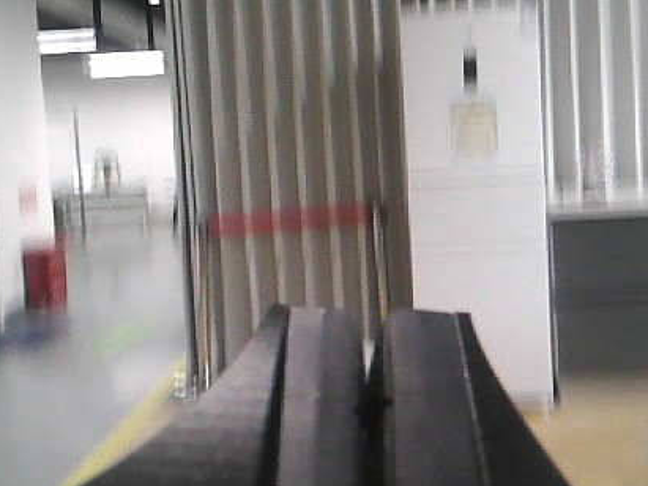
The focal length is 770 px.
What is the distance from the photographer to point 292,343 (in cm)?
10.6

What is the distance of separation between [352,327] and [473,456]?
0.034m

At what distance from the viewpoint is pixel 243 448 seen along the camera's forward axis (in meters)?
0.082

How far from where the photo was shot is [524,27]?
309.1 cm

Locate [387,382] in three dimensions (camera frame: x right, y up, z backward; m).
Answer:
(0.008, -0.017, -0.097)

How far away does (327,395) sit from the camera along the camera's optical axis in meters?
0.095

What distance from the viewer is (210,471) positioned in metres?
0.078

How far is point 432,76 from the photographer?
3.167 m

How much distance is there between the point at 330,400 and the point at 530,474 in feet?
0.084

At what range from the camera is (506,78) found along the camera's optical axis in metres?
3.125

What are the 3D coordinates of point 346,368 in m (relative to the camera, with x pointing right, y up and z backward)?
(0.003, -0.016, -0.102)

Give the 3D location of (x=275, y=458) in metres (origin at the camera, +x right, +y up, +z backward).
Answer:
(-0.005, -0.023, -0.085)

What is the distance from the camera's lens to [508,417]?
0.295 ft

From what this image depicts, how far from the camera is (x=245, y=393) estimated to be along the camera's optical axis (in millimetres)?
92
